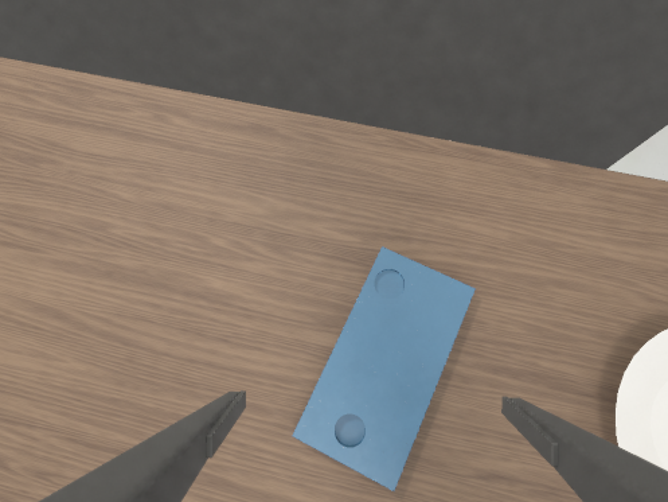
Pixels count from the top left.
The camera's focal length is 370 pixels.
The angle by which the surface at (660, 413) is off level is 0 deg.
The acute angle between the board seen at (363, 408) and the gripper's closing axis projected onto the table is 65 deg.
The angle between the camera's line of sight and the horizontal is 74 deg.
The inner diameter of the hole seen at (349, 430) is 1.0 inches.
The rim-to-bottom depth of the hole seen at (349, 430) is 0.3 inches.
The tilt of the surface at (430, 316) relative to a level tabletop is 0 deg.
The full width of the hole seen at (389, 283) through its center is 1.1 inches.
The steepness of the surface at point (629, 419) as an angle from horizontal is 28 deg.
